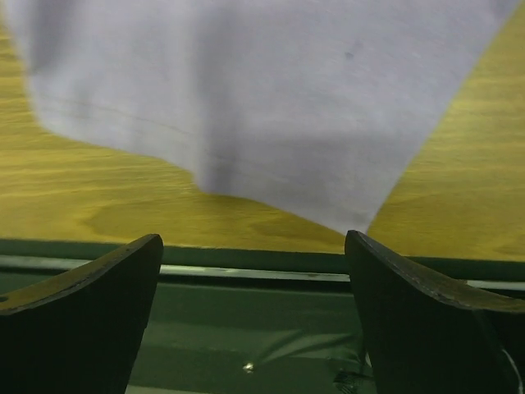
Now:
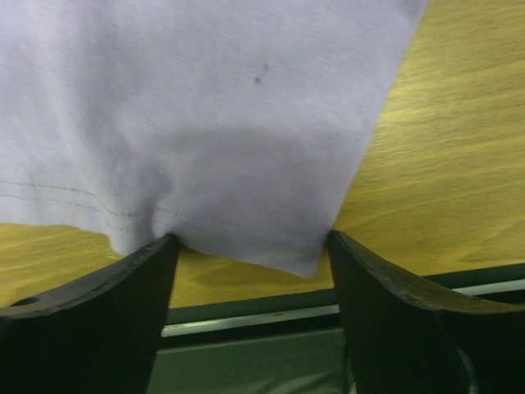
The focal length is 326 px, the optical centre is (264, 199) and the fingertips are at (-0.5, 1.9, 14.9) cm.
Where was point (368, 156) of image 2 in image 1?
[430, 138]
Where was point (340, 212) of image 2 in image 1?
[396, 185]
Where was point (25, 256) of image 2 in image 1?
[115, 180]
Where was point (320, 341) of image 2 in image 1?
[350, 302]
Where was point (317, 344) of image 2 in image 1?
[345, 305]
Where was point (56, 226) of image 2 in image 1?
[147, 157]
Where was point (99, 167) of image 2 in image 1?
[200, 112]
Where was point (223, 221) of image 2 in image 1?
[291, 178]
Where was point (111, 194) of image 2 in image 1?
[205, 137]
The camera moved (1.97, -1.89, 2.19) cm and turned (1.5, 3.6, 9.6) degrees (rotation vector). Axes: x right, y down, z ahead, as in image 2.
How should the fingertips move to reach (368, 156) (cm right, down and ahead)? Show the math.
In image 1: (430, 138)
Lens distortion: small
Corrected for the turn = (430, 138) rotated by (-1.5, -3.6, -9.6) degrees = (393, 124)
Disparity in y = 124 - 156 = -32 px
Pixels from centre = 124 - 199 = -75 px
Depth = (focal length * move down - pixels from centre * move ahead) / disparity = (326 * (-1.89) - (-75) * 2.19) / (-32) = (-616.14 - (-164.25)) / (-32) = -451.89 / (-32) = 14.1 cm
Right of the camera = (x - centre x) * depth / focal length = (368 - 264) * 14.1 / 326 = 4.5 cm
Down from the camera = (y - centre y) * depth / focal length = (156 - 199) * 14.1 / 326 = -1.9 cm
Offset = (right, down, depth) - fingertips = (4.5, -1.9, 14.1) - (-0.5, 1.9, 14.9) = (5.0, -3.8, -0.8) cm
Between the fingers? no
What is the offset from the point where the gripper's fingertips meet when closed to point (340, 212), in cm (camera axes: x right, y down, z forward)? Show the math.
In image 1: (396, 185)
Lens distortion: small
Corrected for the turn = (396, 185) rotated by (-1.5, -3.6, -9.6) degrees = (369, 174)
Disparity in y = 174 - 212 = -38 px
Pixels from centre = 174 - 199 = -25 px
Depth = (focal length * move down - pixels from centre * move ahead) / disparity = (326 * (-1.89) - (-25) * 2.19) / (-38) = (-616.14 - (-54.75)) / (-38) = -561.39 / (-38) = 14.8 cm
Right of the camera = (x - centre x) * depth / focal length = (340 - 264) * 14.8 / 326 = 3.5 cm
Down from the camera = (y - centre y) * depth / focal length = (212 - 199) * 14.8 / 326 = 0.6 cm
Offset = (right, down, depth) - fingertips = (3.5, 0.6, 14.8) - (-0.5, 1.9, 14.9) = (4.0, -1.3, -0.1) cm
Between the fingers? maybe
